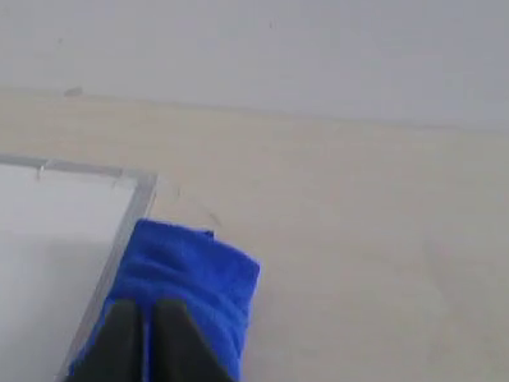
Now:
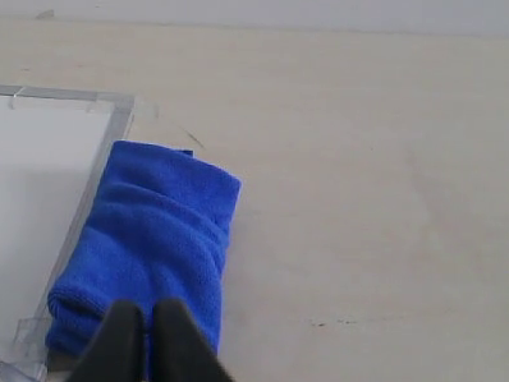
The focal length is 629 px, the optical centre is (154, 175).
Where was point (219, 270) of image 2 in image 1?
[238, 352]
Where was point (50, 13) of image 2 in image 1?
[78, 91]
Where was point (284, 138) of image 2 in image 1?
[302, 223]
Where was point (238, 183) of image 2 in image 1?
[257, 266]
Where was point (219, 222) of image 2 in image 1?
[239, 304]
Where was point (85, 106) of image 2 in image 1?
[108, 182]
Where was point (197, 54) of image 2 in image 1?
[218, 136]
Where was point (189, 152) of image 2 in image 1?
[211, 233]
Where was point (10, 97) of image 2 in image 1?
[37, 170]
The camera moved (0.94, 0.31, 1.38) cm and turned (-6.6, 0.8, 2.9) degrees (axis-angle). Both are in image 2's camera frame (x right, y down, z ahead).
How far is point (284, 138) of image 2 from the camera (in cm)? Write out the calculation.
Match in image 1: (302, 223)
Lens distortion: small
Corrected for the turn = (302, 223) rotated by (6.6, -0.8, -2.9) degrees = (293, 143)
Shift in x = 293 − 284 = 9 px, too small to triangulate
Estimated depth ≈ 48.6 cm
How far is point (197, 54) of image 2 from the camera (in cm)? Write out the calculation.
Match in image 1: (218, 136)
Lens distortion: small
Corrected for the turn = (218, 136) rotated by (6.6, -0.8, -2.9) degrees = (206, 60)
Shift in x = 206 − 197 = 9 px, too small to triangulate
Estimated depth ≈ 61.2 cm
